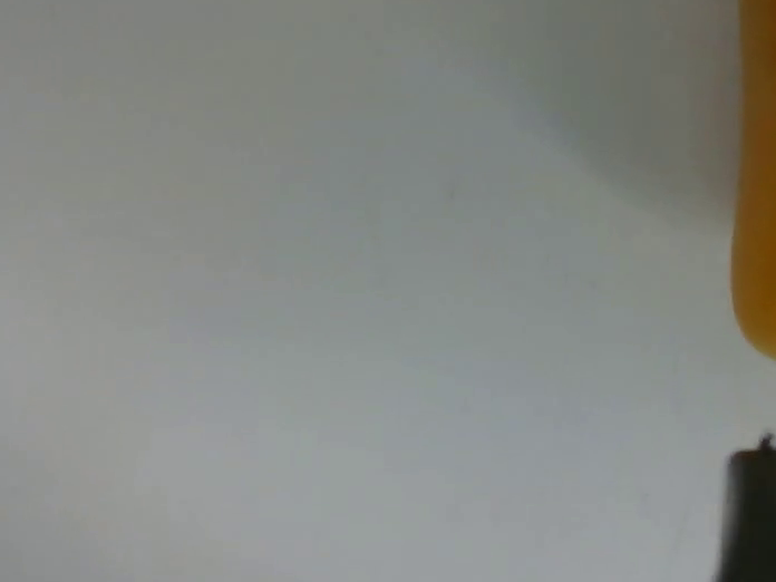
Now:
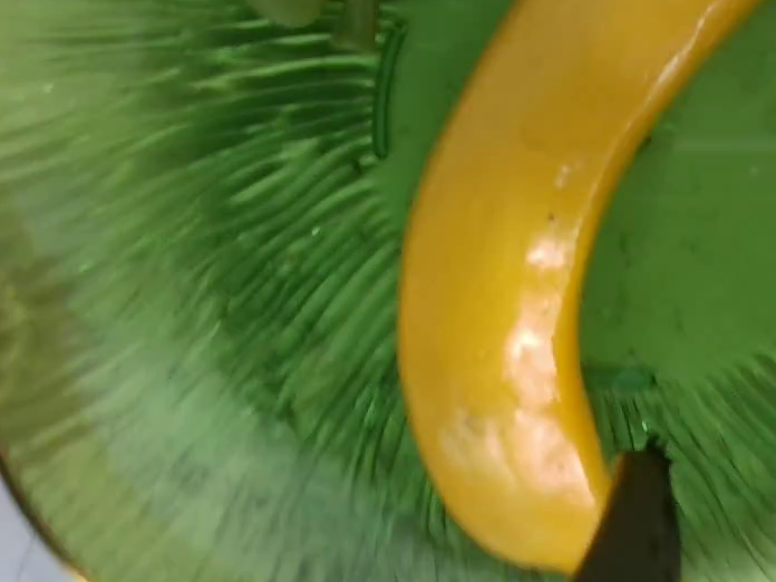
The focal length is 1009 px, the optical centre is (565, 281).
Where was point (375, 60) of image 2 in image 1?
out of view
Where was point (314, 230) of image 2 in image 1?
out of view
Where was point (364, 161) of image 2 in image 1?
out of view
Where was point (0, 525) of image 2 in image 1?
out of view
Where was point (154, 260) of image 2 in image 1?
out of view
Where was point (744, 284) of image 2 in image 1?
out of view
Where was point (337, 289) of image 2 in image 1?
out of view
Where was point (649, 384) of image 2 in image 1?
out of view
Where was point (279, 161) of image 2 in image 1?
out of view
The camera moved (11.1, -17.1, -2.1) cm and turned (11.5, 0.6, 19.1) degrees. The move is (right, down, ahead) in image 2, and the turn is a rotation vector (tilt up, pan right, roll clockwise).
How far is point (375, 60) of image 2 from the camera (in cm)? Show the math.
Match in image 1: out of view, so can't triangulate
Estimated depth ≈ 19.8 cm
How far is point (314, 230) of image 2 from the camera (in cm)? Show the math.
Match in image 1: out of view, so can't triangulate
Estimated depth ≈ 20.3 cm
